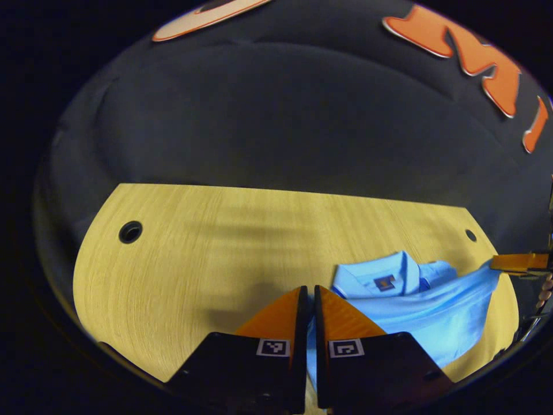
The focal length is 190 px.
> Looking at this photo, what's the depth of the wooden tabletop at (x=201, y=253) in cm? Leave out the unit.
25.9
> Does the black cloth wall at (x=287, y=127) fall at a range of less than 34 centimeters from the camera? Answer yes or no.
yes
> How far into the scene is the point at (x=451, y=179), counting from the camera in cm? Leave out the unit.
29.2
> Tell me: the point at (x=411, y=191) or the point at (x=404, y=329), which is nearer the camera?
point at (x=404, y=329)
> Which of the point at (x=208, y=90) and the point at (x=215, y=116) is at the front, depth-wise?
point at (x=208, y=90)
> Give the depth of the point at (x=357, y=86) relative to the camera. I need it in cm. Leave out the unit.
18.2
